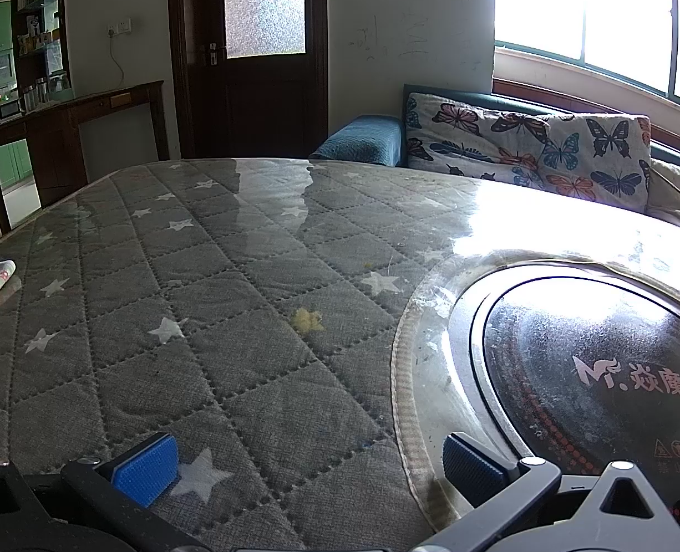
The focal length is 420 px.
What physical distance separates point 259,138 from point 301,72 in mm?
463

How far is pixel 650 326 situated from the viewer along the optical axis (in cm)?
24.8

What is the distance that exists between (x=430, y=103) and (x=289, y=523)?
180.4cm

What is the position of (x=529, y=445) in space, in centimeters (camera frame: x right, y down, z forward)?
(8.7, 7.3, 16.0)

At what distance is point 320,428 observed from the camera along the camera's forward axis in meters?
0.163

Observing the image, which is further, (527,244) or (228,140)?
(228,140)

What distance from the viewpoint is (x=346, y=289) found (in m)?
0.258

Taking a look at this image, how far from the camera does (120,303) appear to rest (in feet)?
0.787

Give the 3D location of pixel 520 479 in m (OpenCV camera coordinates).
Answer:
(0.045, 0.048, 0.085)

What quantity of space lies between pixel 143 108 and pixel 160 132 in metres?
0.199

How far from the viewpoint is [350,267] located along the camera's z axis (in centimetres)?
28.3

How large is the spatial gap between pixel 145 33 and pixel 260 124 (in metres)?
0.938

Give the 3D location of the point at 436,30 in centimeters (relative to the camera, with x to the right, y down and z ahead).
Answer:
(46.9, -119.2, 168.8)

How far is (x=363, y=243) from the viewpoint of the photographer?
31.8cm

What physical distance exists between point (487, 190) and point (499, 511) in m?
0.447

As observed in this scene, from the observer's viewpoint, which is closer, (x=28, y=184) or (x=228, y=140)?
(x=228, y=140)

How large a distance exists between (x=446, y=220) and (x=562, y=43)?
262.8 cm

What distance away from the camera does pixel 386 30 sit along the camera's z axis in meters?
1.734

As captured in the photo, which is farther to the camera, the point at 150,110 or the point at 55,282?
the point at 150,110

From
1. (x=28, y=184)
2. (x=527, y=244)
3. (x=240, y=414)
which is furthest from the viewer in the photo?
(x=28, y=184)

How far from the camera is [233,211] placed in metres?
0.375

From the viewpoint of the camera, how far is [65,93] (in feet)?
6.384

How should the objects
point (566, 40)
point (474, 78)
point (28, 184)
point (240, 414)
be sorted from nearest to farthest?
1. point (240, 414)
2. point (474, 78)
3. point (566, 40)
4. point (28, 184)
